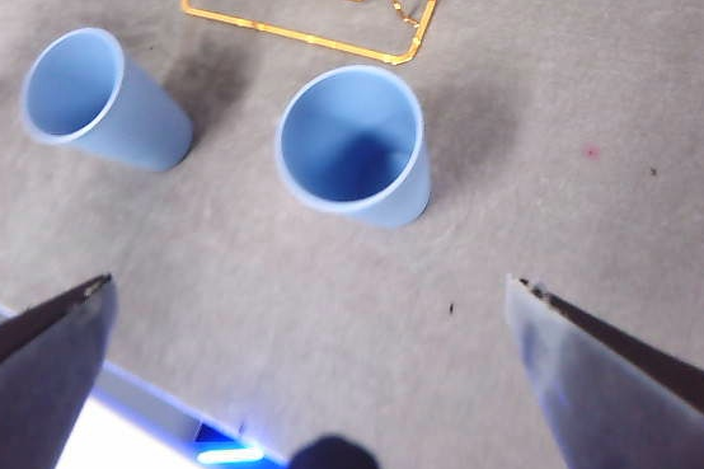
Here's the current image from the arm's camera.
Should the TCP slide left or right to align with the cup rack @ (290, 31)? left
Tell me whether the jaws would still fall short of the cup rack @ (290, 31) once pushed 0.91 metres along their axis. True or false? false
wrist view, fingers at the cup rack @ (290, 31), up or down? up
